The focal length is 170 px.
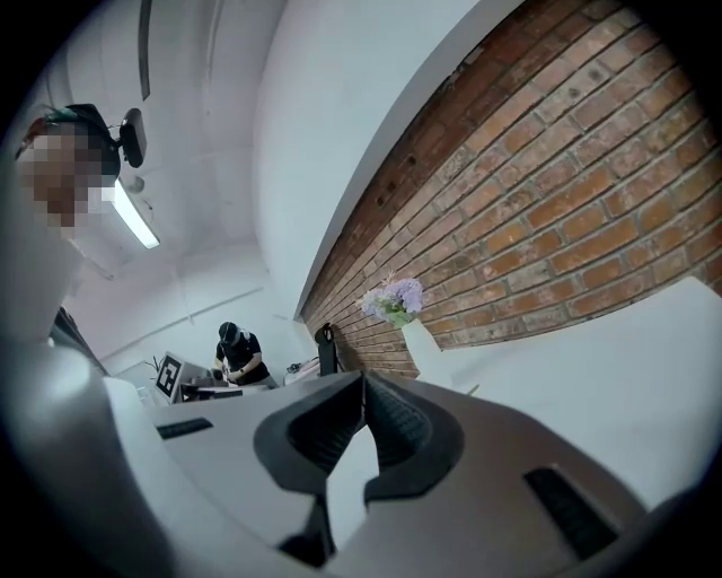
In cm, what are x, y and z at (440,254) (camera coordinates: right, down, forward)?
(25.1, -11.1, 51.4)

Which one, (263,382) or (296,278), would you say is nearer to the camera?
(296,278)

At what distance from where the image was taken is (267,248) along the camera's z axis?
2.132m

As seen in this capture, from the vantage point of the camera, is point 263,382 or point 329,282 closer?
point 329,282

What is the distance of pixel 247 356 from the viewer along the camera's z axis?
1.563m

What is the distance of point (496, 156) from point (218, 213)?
295.0cm

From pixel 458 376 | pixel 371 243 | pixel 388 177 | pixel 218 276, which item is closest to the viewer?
pixel 458 376

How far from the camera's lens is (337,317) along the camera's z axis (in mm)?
1402

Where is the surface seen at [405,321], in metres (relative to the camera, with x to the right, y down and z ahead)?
(0.108, 0.080, 0.414)

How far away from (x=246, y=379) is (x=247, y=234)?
2.347m

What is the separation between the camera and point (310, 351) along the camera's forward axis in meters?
2.483

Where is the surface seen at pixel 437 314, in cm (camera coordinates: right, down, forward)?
(27.9, 9.4, 60.1)

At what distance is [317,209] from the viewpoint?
2.409 ft

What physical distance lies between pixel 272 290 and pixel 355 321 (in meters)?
2.097

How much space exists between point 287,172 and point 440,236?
37.89 inches

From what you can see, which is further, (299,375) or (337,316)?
(299,375)

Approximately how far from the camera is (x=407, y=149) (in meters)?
0.452

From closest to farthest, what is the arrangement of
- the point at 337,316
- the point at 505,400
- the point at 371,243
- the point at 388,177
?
the point at 505,400, the point at 388,177, the point at 371,243, the point at 337,316

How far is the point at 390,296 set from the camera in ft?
1.250

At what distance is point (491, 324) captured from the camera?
0.444 meters

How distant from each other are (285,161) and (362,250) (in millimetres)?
734

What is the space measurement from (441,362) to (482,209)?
0.408 meters

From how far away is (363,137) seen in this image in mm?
394
